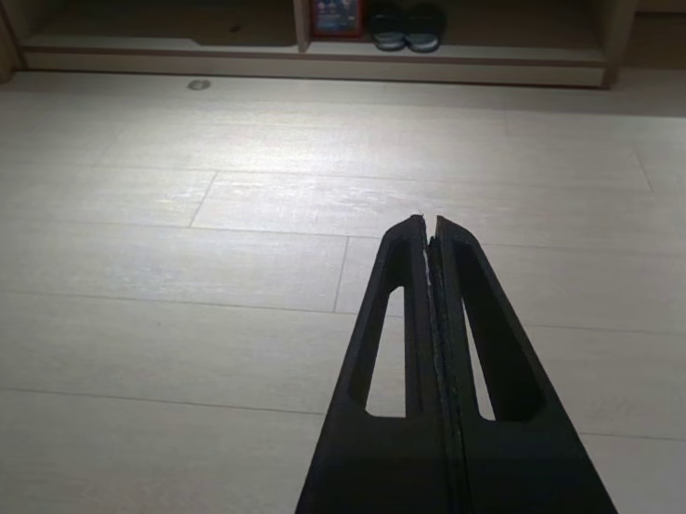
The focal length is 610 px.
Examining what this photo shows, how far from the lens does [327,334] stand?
98.2cm

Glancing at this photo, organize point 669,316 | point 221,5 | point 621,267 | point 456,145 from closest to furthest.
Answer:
point 669,316 → point 621,267 → point 456,145 → point 221,5

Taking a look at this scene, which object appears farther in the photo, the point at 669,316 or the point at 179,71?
the point at 179,71

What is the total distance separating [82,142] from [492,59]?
103.5cm

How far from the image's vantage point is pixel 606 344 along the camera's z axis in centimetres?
93.4

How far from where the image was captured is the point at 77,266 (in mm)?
1136

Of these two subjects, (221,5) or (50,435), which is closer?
(50,435)

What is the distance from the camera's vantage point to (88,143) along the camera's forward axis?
4.747ft

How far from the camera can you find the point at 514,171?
4.252 ft

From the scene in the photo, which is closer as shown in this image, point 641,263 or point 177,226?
point 641,263

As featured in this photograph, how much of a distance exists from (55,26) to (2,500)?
1.454 meters

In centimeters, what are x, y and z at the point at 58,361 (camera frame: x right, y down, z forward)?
(-44.9, 16.5, 97.5)

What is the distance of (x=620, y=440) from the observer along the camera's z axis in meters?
0.810

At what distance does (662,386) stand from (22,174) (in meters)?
1.335

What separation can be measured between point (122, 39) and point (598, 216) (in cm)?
134.7

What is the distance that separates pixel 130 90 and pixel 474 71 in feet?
3.004

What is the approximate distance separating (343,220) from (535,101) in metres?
0.674

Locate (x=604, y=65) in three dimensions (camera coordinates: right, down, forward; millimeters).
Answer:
(673, -493, 1512)

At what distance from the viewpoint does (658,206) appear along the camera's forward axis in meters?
1.186

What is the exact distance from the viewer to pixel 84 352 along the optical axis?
984 mm

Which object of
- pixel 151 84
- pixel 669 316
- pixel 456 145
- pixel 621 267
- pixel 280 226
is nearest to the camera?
pixel 669 316

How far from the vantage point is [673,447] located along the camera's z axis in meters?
0.796

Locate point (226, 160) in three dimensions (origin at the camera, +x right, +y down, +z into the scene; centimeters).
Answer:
(-25.6, -21.6, 136.9)
